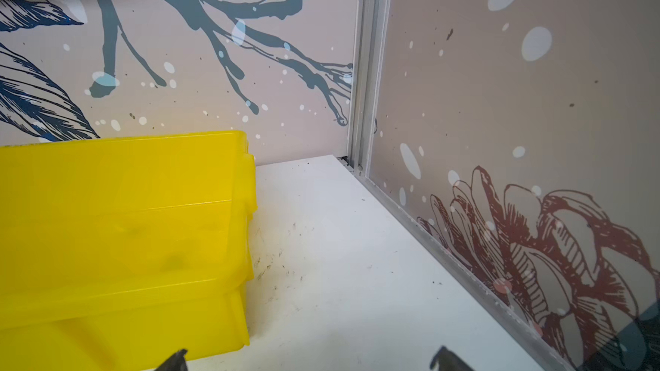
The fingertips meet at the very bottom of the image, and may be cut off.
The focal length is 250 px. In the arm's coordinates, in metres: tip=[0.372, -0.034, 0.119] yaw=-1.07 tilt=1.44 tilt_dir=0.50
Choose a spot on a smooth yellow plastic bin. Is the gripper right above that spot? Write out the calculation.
Smooth yellow plastic bin: pixel (104, 265)
Going straight down, the gripper lands: below the image
Error right in the image ≈ -0.227 m
Error up in the image ≈ 0.153 m
Image right, in the arm's axes = (cos(yaw), sin(yaw)) = (cos(-1.07), sin(-1.07)) = (0.480, -0.877)
Image up, in the arm's axes = (-sin(yaw), cos(yaw)) = (0.877, 0.480)
Move = error right * image right + error up * image up = -0.227 * (0.480, -0.877) + 0.153 * (0.877, 0.480) = (0.025, 0.273) m
New position = tip + move = (0.372, -0.034) + (0.025, 0.273) = (0.397, 0.239) m
Length of the move = sqrt(0.025^2 + 0.273^2) = 0.274 m
Lined up (within 0.02 m)? 0.274 >= 0.02, so no
